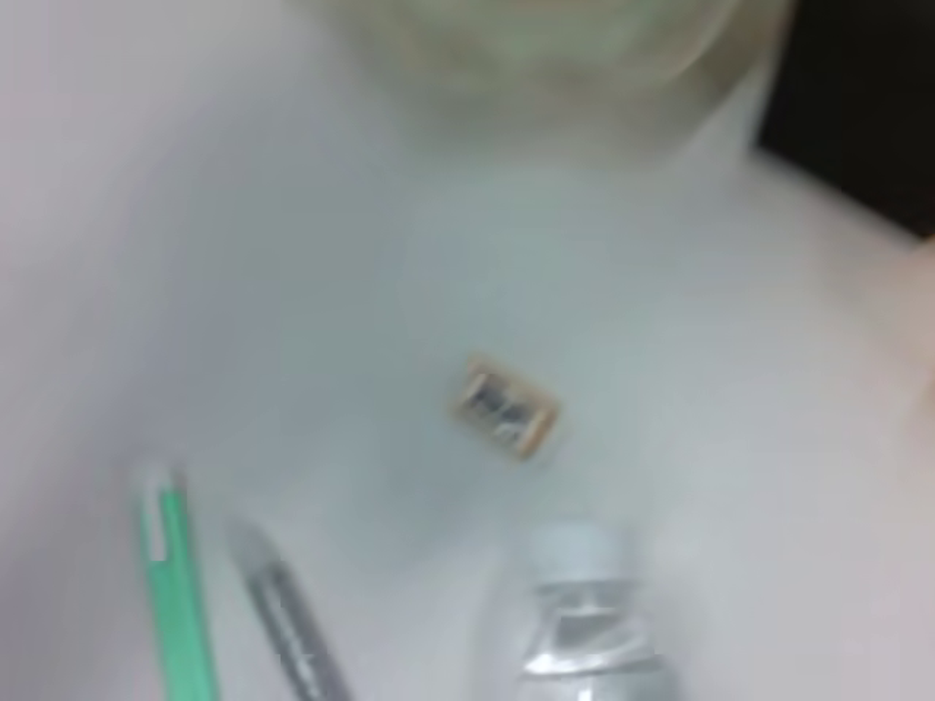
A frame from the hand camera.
Prompt: The eraser less wide than 0.4 inches? Write 1 for yes and 0 for no.
Response: 0

Prompt: What's the depth to the eraser (inches)? A rough figure will do.
Response: About 13 inches

